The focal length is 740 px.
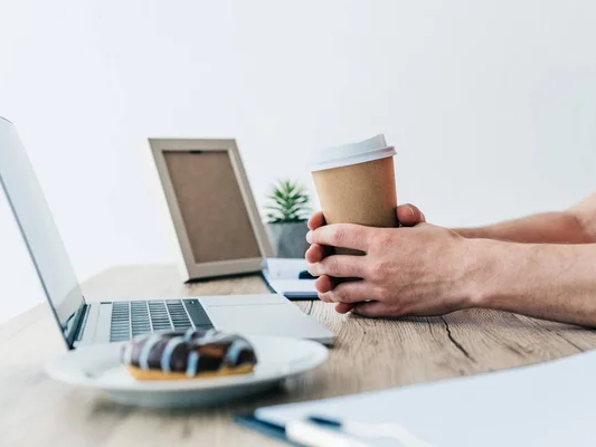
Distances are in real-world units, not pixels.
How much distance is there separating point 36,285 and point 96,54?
884 mm

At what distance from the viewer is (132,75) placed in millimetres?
2673

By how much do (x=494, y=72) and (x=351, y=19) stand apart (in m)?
0.55

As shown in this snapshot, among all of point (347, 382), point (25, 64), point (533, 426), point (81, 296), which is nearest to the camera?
point (533, 426)

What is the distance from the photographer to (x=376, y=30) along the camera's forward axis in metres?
2.66

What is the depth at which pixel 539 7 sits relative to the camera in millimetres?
2616

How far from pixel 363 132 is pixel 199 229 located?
112cm

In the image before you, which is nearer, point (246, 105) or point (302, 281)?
point (302, 281)

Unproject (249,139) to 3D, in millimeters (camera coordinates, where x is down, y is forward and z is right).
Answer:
(-307, 2689, -175)

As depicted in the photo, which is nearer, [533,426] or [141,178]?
[533,426]

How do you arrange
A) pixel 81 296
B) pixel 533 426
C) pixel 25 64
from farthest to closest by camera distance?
1. pixel 25 64
2. pixel 81 296
3. pixel 533 426

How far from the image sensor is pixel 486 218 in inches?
105

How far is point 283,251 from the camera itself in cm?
181

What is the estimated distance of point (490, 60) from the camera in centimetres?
265

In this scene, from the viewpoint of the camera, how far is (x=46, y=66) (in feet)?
8.66

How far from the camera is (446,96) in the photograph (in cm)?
266

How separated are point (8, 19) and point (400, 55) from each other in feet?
4.61

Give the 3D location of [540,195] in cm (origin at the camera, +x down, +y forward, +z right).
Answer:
(-10, 266, 87)

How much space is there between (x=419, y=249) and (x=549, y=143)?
186 cm

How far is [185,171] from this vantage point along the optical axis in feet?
5.80

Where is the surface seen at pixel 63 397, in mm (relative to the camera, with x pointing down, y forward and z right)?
(148, 630, -200)

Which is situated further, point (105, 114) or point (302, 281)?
point (105, 114)

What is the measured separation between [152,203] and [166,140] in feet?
3.18
